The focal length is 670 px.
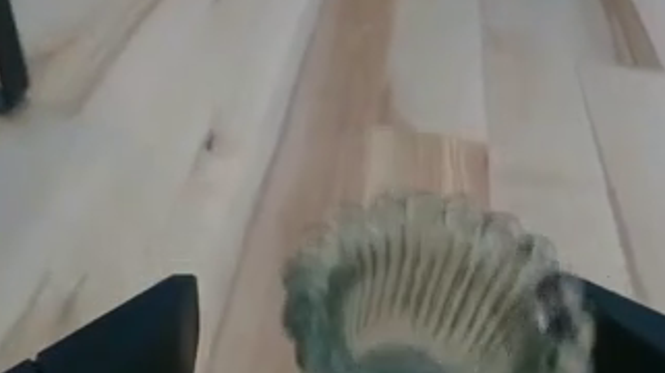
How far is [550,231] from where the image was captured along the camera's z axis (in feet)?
0.775

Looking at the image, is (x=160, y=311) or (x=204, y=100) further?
(x=204, y=100)

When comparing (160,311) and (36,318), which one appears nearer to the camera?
(160,311)

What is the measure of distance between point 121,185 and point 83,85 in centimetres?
6.6

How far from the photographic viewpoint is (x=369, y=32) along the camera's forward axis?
0.333 meters

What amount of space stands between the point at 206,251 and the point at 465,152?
0.112 metres

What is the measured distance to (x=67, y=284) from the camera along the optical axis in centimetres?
19.6

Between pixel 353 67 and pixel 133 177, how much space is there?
11.8 centimetres

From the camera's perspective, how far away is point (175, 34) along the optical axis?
31.2 centimetres

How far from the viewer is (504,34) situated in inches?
13.59

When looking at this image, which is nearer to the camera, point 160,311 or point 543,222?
point 160,311

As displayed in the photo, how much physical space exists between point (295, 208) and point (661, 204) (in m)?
0.139

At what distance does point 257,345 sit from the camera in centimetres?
18.8

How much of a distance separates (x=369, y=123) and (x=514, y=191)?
64 mm

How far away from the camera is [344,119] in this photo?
0.275 m

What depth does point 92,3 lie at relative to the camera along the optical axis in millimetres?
326

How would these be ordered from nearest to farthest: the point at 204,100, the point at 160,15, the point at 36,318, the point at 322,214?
1. the point at 36,318
2. the point at 322,214
3. the point at 204,100
4. the point at 160,15

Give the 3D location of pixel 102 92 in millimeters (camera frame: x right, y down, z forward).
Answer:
(-94, -38, 271)

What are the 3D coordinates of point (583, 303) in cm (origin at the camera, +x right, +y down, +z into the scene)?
(3.5, 1.7, 9.6)

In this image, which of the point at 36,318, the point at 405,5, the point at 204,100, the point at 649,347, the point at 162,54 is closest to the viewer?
the point at 649,347

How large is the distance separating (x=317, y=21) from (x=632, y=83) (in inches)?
6.05

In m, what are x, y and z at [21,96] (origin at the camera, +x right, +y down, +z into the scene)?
(-0.122, -0.035, 0.258)

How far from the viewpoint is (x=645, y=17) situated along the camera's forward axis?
1.245 feet
